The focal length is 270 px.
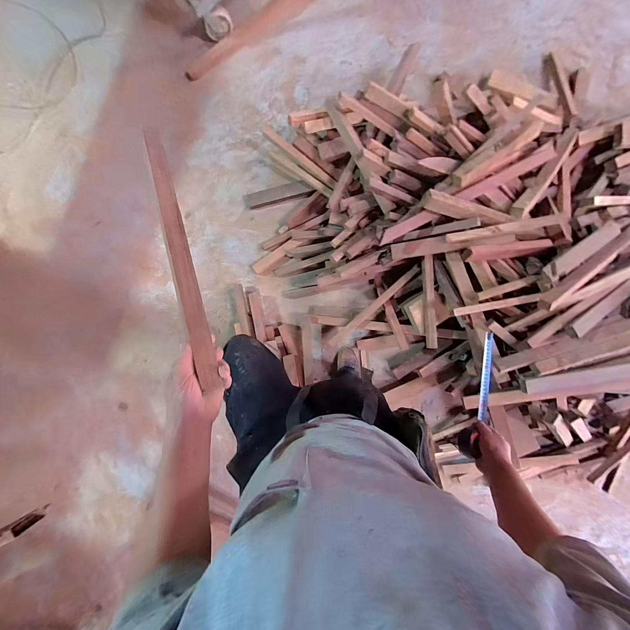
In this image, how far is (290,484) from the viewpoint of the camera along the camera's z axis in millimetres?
259

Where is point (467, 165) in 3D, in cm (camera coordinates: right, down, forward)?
(55.5, -54.5, 97.4)

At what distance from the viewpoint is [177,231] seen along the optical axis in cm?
44.5

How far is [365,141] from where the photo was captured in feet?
3.69

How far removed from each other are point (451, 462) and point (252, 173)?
1.69 m

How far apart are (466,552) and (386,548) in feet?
0.21

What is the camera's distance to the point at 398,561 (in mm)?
192

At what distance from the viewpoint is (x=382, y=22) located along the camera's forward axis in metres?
1.27

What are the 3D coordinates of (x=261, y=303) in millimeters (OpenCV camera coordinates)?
(-268, -58, 1331)

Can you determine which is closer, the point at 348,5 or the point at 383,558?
the point at 383,558

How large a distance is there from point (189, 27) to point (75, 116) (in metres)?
0.69

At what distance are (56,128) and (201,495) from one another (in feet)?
6.27

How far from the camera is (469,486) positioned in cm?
125.9

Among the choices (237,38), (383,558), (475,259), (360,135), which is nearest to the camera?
(383,558)

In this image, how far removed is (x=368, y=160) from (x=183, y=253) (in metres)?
0.89

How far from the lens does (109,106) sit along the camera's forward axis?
1.28m

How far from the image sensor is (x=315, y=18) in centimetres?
129.1

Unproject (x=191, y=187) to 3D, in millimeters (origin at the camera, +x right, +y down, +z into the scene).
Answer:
(-609, -625, 1314)

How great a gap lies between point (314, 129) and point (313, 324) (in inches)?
32.82

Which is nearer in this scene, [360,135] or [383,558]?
[383,558]

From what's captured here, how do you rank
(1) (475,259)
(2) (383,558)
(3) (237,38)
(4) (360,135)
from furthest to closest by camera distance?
(3) (237,38) > (4) (360,135) > (1) (475,259) > (2) (383,558)

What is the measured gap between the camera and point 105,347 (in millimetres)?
1452
